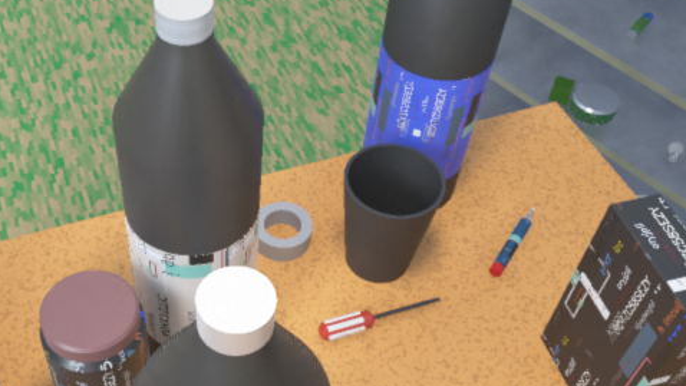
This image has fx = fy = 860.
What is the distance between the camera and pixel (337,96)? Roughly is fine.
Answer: 192 cm.
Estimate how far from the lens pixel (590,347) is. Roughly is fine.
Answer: 63 cm.
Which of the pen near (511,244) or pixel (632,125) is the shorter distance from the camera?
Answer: The pen near (511,244).
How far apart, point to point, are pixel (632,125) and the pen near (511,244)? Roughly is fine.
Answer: 101 cm.
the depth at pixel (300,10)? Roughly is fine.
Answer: 211 cm.
